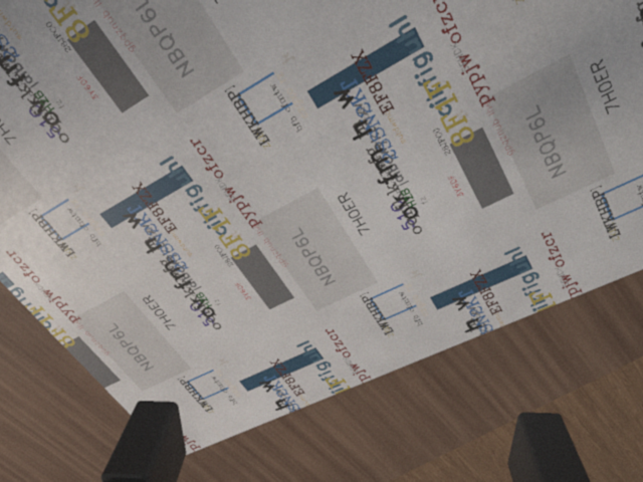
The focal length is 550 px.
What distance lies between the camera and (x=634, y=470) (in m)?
1.542

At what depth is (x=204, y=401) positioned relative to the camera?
0.256 meters

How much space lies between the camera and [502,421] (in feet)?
0.817

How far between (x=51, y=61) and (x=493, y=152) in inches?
6.14

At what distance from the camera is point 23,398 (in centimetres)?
26.4

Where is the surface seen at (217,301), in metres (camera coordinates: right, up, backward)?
(-0.043, -0.025, -0.230)

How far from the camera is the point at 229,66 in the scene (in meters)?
0.185

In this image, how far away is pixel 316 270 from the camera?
0.719ft

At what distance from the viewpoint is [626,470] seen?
1.544 metres

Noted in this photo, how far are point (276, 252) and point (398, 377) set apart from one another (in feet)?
0.263

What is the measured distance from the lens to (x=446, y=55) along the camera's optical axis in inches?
7.01

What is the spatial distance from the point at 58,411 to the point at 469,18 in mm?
250

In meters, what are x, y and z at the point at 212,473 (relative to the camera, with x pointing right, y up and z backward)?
(-0.055, -0.118, -0.279)

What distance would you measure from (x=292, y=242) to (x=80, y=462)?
17.3 centimetres

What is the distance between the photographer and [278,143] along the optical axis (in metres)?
0.196

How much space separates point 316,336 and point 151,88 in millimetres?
118

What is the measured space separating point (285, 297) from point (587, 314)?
0.404ft

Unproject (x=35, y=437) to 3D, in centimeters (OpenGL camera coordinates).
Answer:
(-14.3, -9.8, -27.6)
